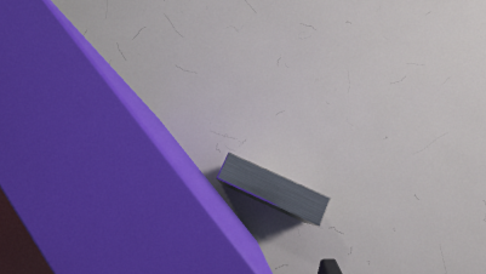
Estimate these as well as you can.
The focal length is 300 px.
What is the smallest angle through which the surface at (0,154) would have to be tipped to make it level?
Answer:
0°.
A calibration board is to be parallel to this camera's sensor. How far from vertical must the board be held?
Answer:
76°.
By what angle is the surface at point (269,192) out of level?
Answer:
0°.
